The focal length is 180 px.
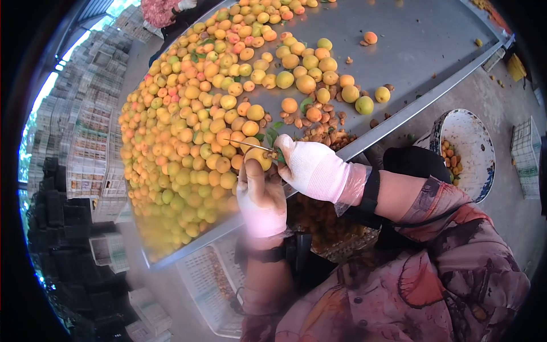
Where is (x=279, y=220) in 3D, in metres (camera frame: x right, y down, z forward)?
(-0.011, 0.069, 0.271)

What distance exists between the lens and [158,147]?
48.1 cm

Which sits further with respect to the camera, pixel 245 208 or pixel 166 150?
pixel 166 150

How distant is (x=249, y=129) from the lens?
40.5 cm

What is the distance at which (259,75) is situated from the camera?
419mm

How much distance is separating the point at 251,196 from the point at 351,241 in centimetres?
48.4

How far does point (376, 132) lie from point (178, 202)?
20.56 inches

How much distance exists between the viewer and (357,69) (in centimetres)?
37.5

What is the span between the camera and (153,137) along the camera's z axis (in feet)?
1.655

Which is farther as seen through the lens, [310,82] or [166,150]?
[166,150]

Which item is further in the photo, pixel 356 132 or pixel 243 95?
pixel 243 95

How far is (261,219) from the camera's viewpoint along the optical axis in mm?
253

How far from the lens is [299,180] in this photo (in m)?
0.242

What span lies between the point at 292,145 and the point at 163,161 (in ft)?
1.573

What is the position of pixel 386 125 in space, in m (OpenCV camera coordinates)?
(0.204, -0.104, 0.305)

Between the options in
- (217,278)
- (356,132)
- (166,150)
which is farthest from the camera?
(217,278)

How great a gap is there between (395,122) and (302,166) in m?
0.236

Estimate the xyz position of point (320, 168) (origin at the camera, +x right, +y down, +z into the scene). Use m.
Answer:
(0.046, -0.010, 0.233)

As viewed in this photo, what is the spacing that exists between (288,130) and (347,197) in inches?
9.51

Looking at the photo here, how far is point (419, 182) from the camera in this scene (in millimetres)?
206

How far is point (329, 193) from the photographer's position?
24.3 centimetres

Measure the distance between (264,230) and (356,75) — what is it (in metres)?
0.426

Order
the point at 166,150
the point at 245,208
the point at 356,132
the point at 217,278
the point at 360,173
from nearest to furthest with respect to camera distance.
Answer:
the point at 360,173
the point at 245,208
the point at 356,132
the point at 166,150
the point at 217,278
